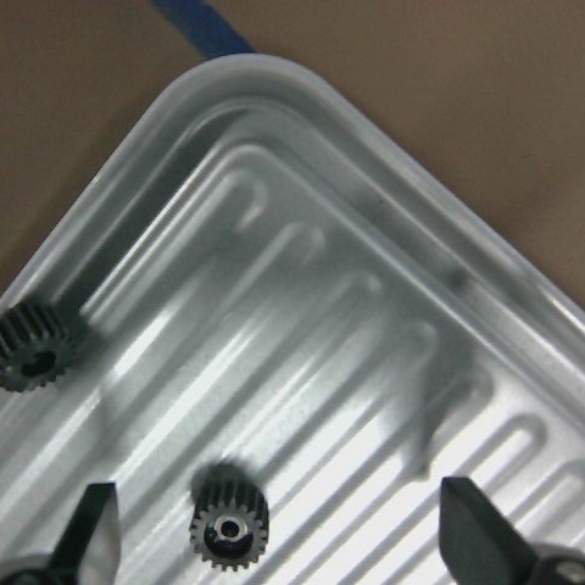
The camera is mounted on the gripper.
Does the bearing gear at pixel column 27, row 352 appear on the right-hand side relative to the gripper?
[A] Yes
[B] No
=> B
